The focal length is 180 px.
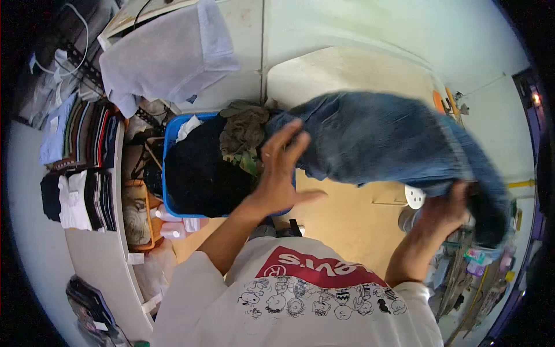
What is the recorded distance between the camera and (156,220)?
84.3 cm

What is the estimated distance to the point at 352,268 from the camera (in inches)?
9.42

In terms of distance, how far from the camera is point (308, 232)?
133.5cm

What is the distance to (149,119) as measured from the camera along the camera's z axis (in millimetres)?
675

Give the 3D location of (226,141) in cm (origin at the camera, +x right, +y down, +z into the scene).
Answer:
(-18.4, -10.2, 59.0)

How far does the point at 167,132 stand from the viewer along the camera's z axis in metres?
0.617

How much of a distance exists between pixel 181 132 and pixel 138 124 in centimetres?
32.1

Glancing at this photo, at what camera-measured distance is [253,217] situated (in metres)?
0.316

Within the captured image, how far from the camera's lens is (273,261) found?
0.240 metres

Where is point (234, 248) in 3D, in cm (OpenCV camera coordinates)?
(-8.8, 15.1, 31.7)

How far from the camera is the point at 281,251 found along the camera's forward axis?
27.5cm

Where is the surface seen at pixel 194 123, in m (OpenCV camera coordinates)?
(-0.351, -0.199, 0.652)

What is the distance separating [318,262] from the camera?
26.3cm
